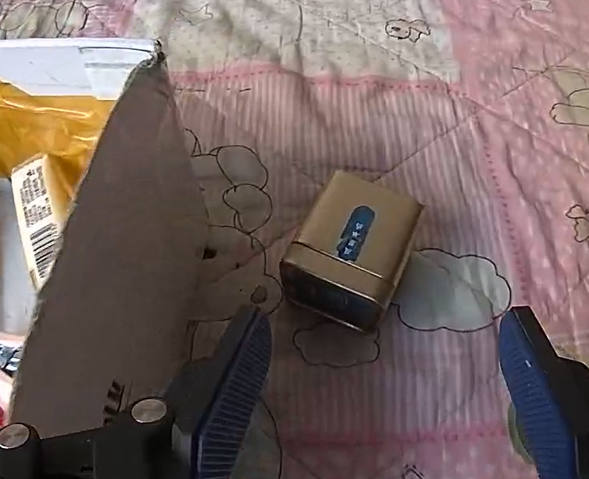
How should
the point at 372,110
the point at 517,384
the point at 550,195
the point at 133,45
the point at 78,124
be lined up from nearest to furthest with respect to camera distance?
the point at 517,384
the point at 133,45
the point at 78,124
the point at 550,195
the point at 372,110

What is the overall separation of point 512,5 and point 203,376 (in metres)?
0.39

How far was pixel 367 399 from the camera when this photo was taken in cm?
21.2

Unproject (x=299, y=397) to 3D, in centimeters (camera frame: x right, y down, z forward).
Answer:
(0.1, 7.2, 21.5)

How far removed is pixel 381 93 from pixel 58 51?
0.677ft

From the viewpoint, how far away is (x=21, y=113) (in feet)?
0.64

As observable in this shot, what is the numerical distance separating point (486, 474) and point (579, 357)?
0.08 m

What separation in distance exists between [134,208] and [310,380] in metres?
0.11

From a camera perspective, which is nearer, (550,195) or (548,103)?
(550,195)

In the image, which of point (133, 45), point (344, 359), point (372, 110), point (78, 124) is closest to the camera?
point (133, 45)

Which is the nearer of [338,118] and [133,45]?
[133,45]

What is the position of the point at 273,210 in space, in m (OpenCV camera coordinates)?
(-0.011, -0.016, 0.261)

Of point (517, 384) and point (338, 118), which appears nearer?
point (517, 384)

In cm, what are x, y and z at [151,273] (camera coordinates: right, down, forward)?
(-5.3, 1.3, 17.4)

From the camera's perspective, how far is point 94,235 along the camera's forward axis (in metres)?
0.13

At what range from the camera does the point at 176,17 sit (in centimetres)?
34.0

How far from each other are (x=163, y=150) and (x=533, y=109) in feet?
0.82

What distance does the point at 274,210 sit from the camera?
0.857 feet

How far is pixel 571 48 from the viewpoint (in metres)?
0.32

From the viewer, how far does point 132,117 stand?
0.472 feet

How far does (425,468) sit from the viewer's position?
19.6 centimetres

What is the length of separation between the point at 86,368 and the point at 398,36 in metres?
0.30

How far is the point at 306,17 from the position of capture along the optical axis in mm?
341
